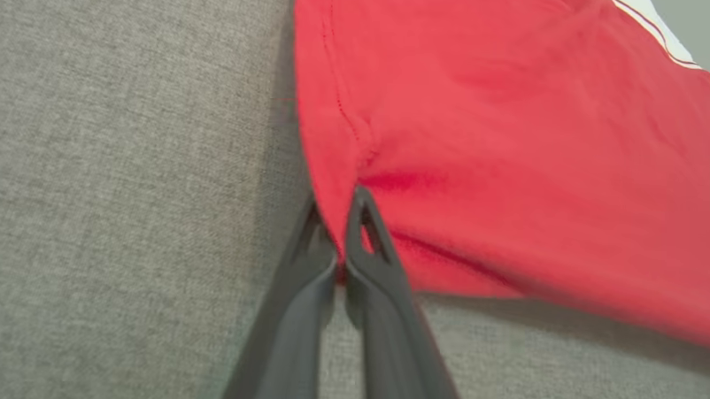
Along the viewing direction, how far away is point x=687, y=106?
32.3 cm

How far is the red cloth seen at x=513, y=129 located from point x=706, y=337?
12.7 cm

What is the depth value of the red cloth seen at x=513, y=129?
20.5 cm

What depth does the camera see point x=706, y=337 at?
20.3 cm

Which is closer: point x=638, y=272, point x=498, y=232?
Point x=498, y=232

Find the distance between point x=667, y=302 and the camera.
19.3 cm

